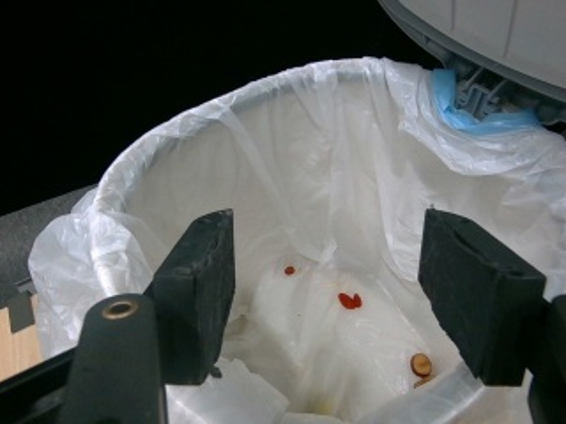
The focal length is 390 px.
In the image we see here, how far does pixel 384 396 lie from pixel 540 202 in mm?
190

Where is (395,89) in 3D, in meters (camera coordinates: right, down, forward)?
(0.066, -0.072, 0.222)

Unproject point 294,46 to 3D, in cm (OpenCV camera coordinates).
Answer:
(3.4, -48.1, 111.5)

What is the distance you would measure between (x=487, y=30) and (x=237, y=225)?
196 mm

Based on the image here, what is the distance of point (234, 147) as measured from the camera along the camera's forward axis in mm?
233

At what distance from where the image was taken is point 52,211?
1349 mm

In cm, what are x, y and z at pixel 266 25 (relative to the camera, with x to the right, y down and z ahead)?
(-4.5, -50.6, 103.9)

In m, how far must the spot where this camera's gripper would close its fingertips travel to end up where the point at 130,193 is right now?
0.109

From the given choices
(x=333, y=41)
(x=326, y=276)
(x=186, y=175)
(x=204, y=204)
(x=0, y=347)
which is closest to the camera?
(x=186, y=175)

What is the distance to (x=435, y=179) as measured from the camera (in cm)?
22.5

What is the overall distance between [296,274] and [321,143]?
130mm

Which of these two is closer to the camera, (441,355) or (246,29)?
(441,355)

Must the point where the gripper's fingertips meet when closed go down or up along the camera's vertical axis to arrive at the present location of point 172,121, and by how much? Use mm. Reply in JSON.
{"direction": "up", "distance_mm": 54}

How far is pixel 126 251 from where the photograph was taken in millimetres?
151

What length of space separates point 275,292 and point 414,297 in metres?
0.117

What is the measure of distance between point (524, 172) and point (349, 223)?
0.154m

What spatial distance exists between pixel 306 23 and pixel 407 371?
1020 millimetres

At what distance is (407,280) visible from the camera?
308mm

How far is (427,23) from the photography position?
0.670ft

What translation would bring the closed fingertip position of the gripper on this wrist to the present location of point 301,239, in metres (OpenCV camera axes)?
(0.004, 0.017, 0.220)

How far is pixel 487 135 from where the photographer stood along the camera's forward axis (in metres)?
0.190

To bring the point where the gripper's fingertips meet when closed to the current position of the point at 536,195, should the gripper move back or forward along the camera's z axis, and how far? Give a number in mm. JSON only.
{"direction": "forward", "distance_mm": 63}

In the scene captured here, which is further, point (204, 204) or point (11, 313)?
point (11, 313)

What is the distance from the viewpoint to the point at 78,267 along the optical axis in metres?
0.158

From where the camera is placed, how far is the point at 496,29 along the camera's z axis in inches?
6.80

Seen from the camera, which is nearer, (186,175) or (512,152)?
(512,152)

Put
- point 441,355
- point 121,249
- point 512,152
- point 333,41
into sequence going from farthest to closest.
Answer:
point 333,41, point 441,355, point 512,152, point 121,249
